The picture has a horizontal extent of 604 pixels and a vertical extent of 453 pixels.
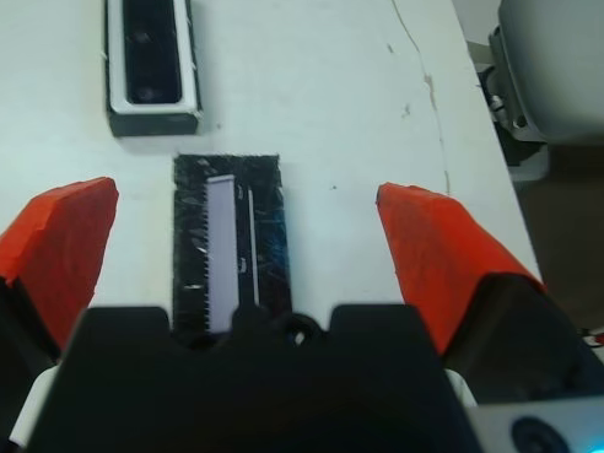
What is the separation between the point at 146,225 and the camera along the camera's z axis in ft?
0.612

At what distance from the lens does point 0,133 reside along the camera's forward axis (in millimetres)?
181

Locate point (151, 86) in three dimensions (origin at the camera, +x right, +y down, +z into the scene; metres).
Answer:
(-0.080, -0.075, 0.187)

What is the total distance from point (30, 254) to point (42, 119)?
0.164 m

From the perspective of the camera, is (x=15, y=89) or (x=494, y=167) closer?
(x=15, y=89)

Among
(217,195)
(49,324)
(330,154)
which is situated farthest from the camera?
(330,154)

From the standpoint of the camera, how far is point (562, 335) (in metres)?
0.066

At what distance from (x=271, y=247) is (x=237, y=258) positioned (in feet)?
0.056

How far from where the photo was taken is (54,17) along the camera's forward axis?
0.697 feet

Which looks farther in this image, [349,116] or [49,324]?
[349,116]

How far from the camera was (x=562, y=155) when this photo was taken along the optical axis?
41.2 centimetres

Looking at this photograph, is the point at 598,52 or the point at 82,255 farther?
the point at 598,52

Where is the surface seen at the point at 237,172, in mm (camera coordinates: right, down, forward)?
(-32, -27, 180)

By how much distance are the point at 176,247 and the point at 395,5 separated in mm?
246

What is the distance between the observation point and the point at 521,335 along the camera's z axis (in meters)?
0.073

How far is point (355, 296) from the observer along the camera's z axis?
0.670ft

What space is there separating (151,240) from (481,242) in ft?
0.501

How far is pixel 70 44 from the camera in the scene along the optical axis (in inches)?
8.22

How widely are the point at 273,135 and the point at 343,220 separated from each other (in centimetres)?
6.6

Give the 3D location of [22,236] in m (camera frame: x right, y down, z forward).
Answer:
(-0.060, 0.002, 0.072)

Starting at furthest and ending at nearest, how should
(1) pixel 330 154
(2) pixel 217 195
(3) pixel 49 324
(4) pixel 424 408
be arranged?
(1) pixel 330 154, (2) pixel 217 195, (3) pixel 49 324, (4) pixel 424 408

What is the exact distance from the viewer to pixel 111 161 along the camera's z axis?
19.2 centimetres

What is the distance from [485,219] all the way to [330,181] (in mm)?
98
